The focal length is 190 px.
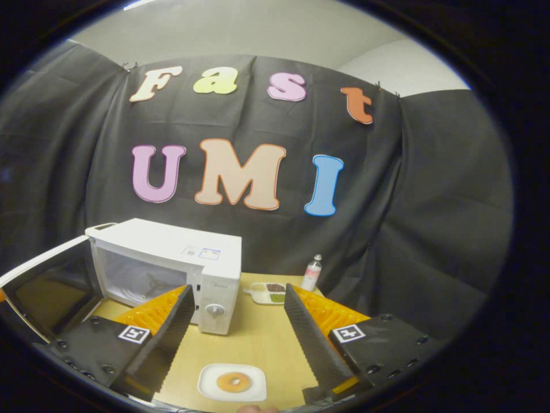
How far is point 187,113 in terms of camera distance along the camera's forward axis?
2.195ft

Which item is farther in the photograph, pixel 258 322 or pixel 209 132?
pixel 209 132

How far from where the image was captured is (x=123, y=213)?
668 millimetres

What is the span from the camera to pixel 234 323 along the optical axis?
449mm

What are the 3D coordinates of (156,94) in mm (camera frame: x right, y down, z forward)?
(-564, -670, 614)

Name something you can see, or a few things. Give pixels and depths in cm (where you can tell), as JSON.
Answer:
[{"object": "small bottle", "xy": [312, 273], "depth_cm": 71.5}, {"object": "divided dish", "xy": [268, 292], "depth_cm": 65.6}, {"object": "bun", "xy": [233, 381]}]

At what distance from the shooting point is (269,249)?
2.693 feet

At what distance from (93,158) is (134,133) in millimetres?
307

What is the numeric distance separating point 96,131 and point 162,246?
2.918 ft

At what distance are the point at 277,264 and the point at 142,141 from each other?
36.90 inches

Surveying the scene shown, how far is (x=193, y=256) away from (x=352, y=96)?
3.685 feet

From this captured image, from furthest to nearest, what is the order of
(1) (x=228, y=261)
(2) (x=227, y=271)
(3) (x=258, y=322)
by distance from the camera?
1. (3) (x=258, y=322)
2. (1) (x=228, y=261)
3. (2) (x=227, y=271)

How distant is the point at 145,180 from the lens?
26.57 inches

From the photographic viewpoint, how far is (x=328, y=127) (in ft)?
2.58

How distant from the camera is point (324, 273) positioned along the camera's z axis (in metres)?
0.90

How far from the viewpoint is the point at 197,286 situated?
1.188ft

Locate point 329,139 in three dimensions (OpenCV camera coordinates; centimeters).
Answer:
(27.1, -35.8, 79.5)
